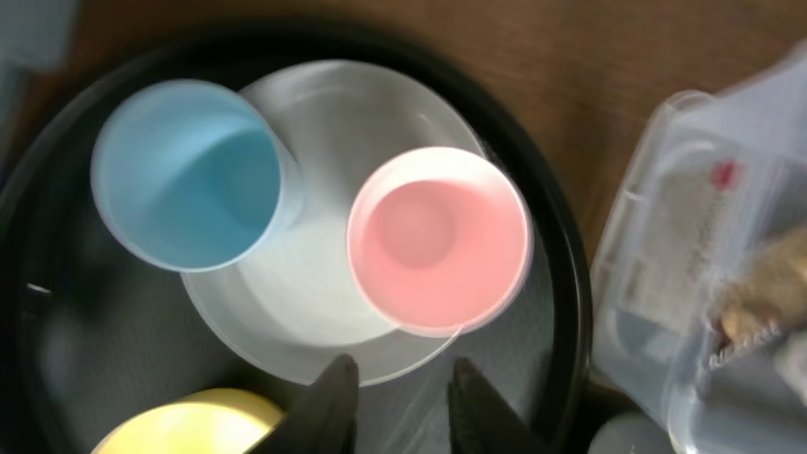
1. Someone directly in front of the camera, looking back at it, wants to face the yellow bowl at column 172, row 430. Should they turn left or right?
right
2. If the camera photo were rotated 360 degrees, which side of the pink cup at column 438, row 225 would the small light-blue cup at column 194, row 172 appear on: right or left?
left
3. Suppose the pink cup at column 438, row 225 and the small light-blue cup at column 194, row 172 swapped spots. In the image, which side of the pink cup at column 438, row 225 would the small light-blue cup at column 194, row 172 then be on: right or left?
right
4. Pushing the yellow bowl at column 172, row 430 from its right side in the image, would it travel toward the middle or the edge of the photo?
the edge
